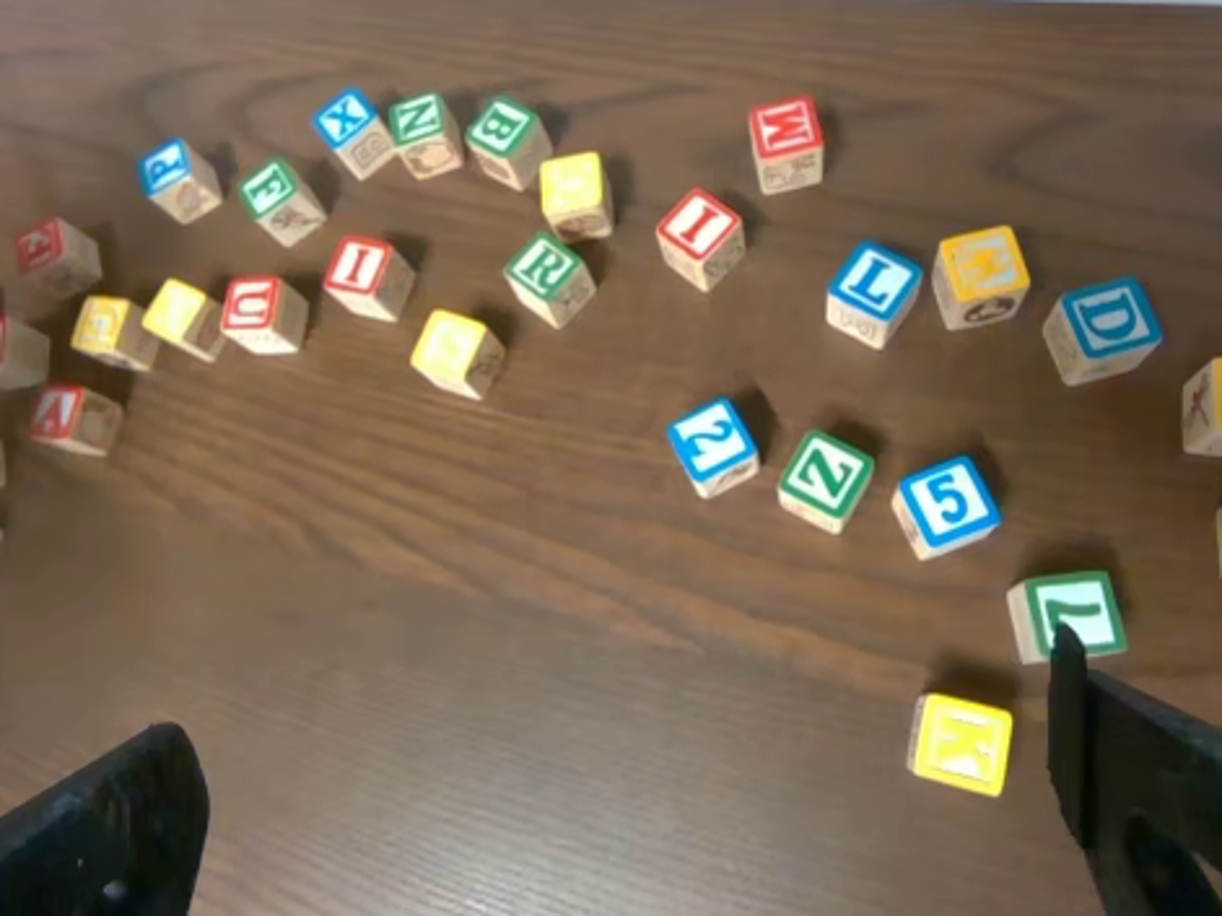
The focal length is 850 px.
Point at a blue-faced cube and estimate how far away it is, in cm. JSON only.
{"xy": [945, 504], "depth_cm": 33.2}
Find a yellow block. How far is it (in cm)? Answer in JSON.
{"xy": [961, 733], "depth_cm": 30.9}
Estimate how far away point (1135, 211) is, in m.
0.38
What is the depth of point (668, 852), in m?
0.35
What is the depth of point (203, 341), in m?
0.46
